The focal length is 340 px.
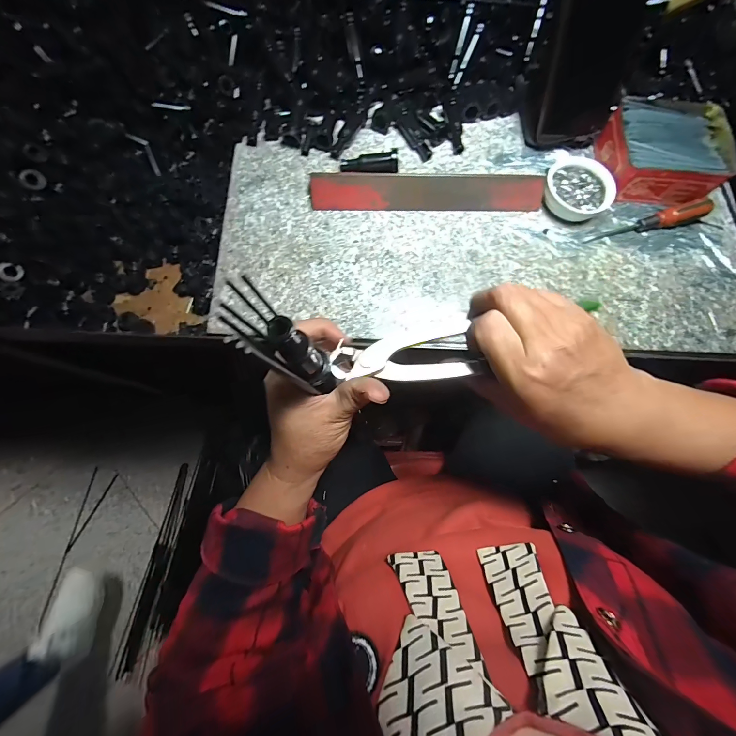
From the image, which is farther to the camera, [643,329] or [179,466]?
[179,466]

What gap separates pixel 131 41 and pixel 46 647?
1.252 m

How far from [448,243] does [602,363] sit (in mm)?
227

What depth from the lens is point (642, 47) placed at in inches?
14.95

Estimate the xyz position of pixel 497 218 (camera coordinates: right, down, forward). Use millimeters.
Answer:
(150, -174, 379)

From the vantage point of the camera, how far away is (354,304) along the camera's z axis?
0.352 meters

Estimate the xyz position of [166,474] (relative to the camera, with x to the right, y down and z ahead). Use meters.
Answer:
(-0.614, 0.320, 1.060)

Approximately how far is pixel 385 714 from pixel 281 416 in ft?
0.536

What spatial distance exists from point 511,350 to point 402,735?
192mm

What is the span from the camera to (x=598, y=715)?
0.483 feet

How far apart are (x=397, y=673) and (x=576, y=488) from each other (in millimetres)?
329

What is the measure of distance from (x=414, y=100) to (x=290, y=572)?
51.5 centimetres

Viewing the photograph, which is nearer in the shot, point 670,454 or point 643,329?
point 670,454

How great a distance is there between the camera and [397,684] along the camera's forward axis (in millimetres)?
177

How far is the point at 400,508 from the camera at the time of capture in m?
0.348

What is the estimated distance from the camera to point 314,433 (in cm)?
23.4

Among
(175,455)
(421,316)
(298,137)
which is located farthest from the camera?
(175,455)

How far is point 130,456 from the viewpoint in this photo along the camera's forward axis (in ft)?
3.486

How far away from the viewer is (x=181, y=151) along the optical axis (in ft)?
1.333

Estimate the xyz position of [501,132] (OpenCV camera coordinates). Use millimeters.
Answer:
(169, -297, 410)

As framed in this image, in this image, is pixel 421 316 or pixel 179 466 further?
pixel 179 466

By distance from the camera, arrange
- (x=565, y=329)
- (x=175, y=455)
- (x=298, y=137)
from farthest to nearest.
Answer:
(x=175, y=455) → (x=298, y=137) → (x=565, y=329)

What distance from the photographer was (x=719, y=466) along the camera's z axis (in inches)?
7.77
